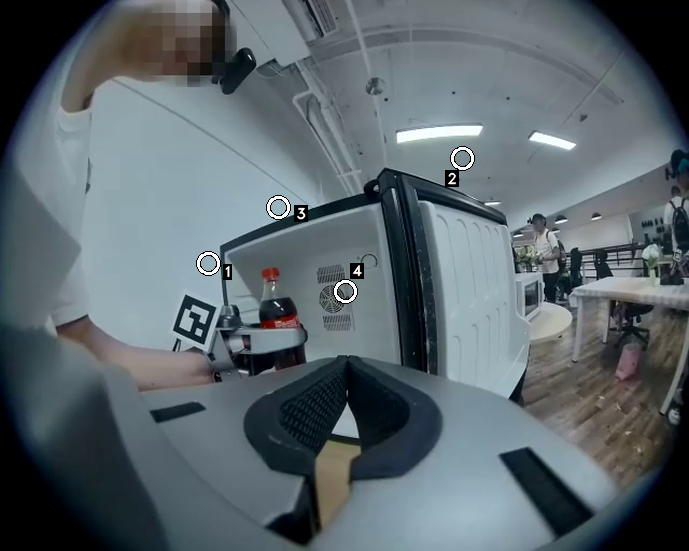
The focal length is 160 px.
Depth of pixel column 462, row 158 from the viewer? Looks like 283.8 cm.
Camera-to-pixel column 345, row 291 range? Roughly 46.8 cm from the viewpoint.
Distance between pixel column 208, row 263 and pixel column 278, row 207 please Roughly 90.5 cm.
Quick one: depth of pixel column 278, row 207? Roughly 141.4 cm.
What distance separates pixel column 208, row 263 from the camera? Close to 73.1 cm.
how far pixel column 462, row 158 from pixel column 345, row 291 Around 456.4 cm, point to point.
